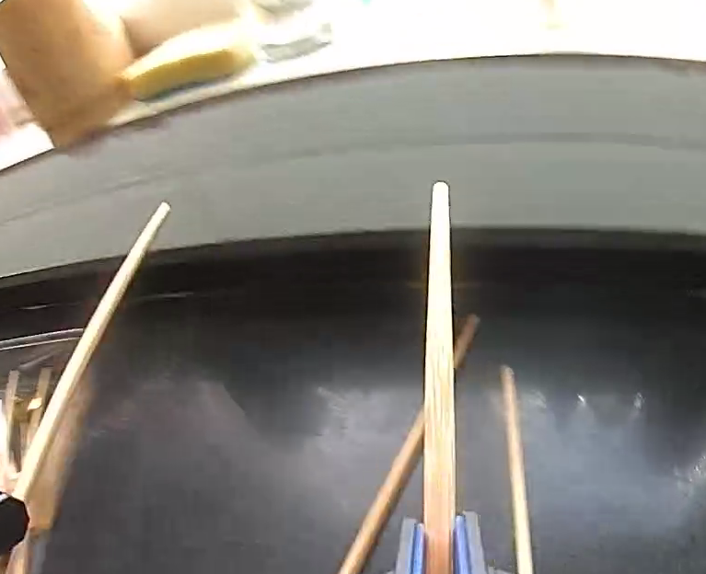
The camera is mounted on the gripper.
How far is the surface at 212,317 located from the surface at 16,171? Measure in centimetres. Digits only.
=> 24.0
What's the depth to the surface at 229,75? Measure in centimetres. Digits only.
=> 36.0
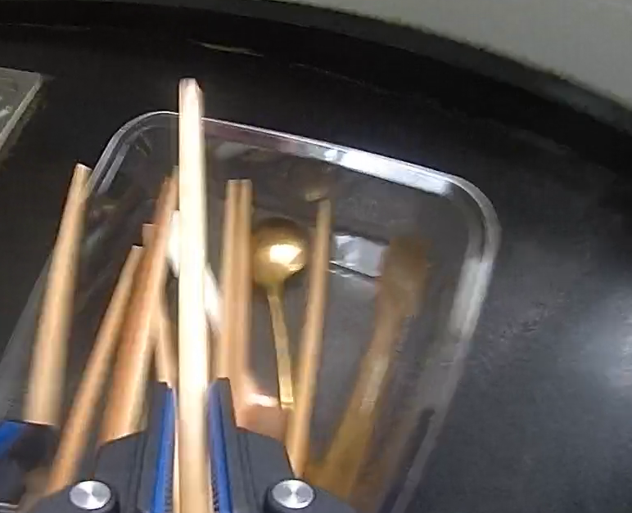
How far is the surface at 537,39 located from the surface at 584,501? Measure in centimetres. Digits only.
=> 23.0
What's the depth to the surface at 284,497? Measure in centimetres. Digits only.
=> 7.7
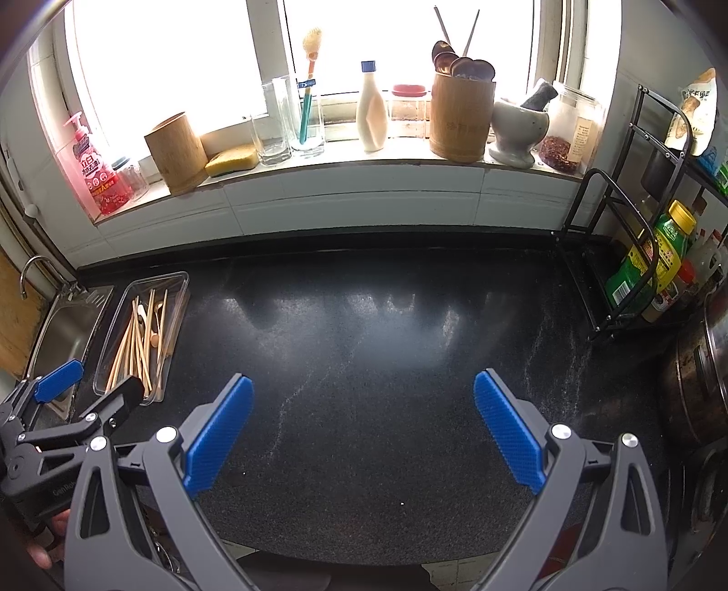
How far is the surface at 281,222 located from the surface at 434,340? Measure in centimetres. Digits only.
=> 34.0
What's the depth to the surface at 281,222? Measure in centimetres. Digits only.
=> 49.0
